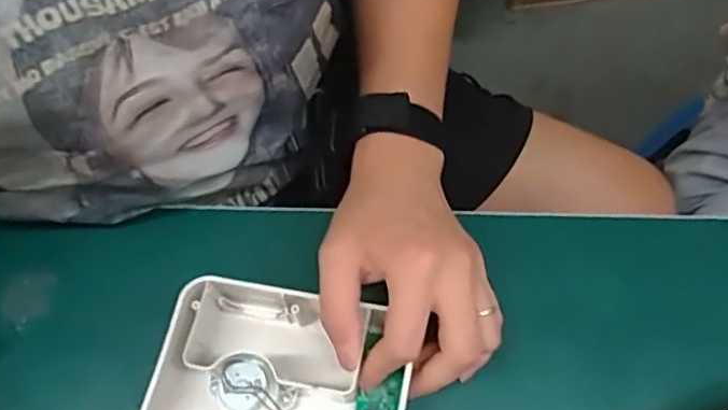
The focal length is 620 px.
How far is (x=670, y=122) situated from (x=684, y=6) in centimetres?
23.4

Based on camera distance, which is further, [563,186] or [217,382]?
[563,186]

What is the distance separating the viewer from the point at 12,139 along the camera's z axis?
29.0cm

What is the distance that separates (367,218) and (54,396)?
0.206 metres

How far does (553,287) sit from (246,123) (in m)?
0.214

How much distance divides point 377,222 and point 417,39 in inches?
5.05

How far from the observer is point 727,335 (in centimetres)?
35.8

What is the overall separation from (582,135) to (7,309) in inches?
19.25

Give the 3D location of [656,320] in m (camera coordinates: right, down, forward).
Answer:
(0.181, 0.071, 0.368)

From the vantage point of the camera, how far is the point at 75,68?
278mm

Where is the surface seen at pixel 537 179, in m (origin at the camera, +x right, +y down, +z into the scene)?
(0.165, -0.024, 0.573)

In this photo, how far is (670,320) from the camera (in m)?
0.367

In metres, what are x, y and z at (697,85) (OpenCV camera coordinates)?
(0.634, -0.226, 1.130)

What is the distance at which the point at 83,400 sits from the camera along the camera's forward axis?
37.0cm

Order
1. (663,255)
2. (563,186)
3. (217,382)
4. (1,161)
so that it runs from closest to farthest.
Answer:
(1,161) → (217,382) → (663,255) → (563,186)

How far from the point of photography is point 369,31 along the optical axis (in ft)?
1.270

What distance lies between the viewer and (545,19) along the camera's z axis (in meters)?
1.390

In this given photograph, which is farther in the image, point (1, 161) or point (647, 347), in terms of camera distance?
point (647, 347)

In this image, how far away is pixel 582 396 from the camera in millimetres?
352

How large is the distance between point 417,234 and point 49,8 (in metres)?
0.187

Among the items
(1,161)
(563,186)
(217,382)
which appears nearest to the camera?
(1,161)

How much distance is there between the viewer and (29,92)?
0.268 metres
